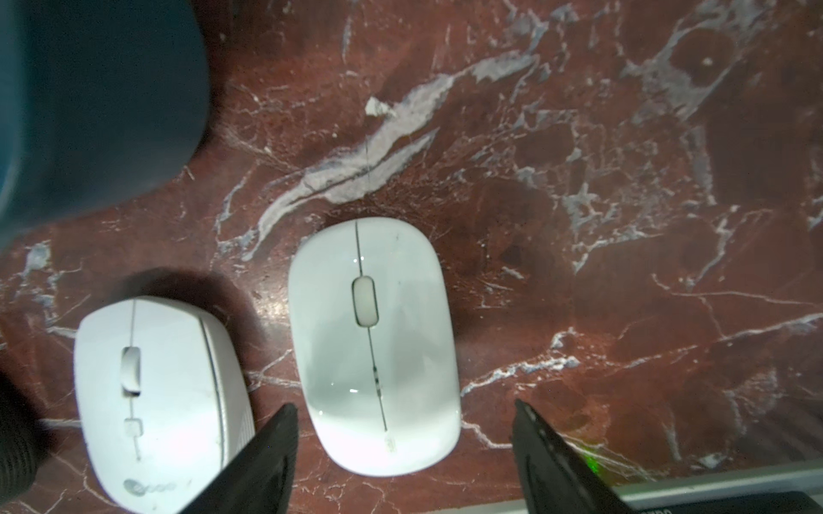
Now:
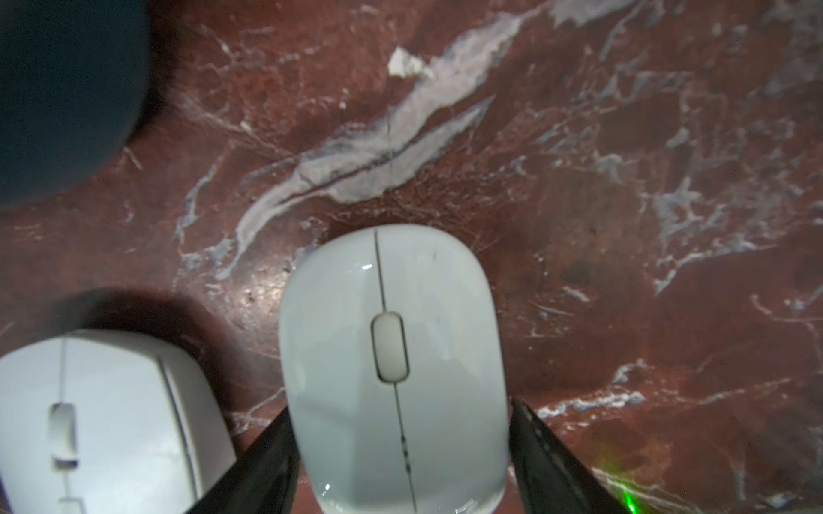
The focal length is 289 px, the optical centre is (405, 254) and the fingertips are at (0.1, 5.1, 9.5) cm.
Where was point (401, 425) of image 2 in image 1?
[373, 358]
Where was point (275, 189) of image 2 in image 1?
[287, 193]
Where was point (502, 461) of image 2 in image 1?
[451, 394]
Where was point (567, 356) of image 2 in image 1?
[511, 324]
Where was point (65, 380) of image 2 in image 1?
[134, 329]
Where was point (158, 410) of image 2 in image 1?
[198, 356]
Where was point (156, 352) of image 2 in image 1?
[198, 313]
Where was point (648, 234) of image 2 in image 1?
[562, 225]
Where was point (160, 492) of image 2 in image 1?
[197, 418]
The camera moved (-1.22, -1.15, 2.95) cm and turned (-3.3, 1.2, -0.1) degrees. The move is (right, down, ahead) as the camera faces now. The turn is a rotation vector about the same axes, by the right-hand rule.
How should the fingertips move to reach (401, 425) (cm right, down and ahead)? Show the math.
Same point in image 1: (373, 358)
Lens distortion: small
Corrected for the turn = (373, 358) rotated by (3.3, -1.2, 0.1) degrees = (367, 340)
Parallax in y = 340 - 425 = -85 px
Pixels from centre = 340 - 254 = 86 px
Depth = (focal length · move down - pixels from centre · move ahead) / parallax = (289 · (-1.15) - 86 · 2.95) / (-85) = (-332.35 - 253.7) / (-85) = -586.05 / (-85) = 6.9 cm
Right of the camera ≈ -0.1 cm
Down from the camera ≈ 3.8 cm
From the fingertips = (right, down, depth) - fingertips = (-0.1, 3.8, 6.9) - (0.1, 5.1, 9.5) = (-0.2, -1.3, -2.6) cm
Between the fingers? no
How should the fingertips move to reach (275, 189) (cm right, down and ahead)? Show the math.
Same point in image 1: (287, 193)
Lens distortion: small, but non-square pixels can throw off triangulation
Estimated depth ≈ 7.9 cm
Right of the camera = (x - centre x) · depth / focal length = (275 - 405) · 7.9 / 289 = -3.6 cm
Down from the camera = (y - centre y) · depth / focal length = (189 - 254) · 7.9 / 289 = -1.8 cm
From the fingertips = (right, down, depth) - fingertips = (-3.6, -1.8, 7.9) - (0.1, 5.1, 9.5) = (-3.7, -6.9, -1.6) cm
Between the fingers? no
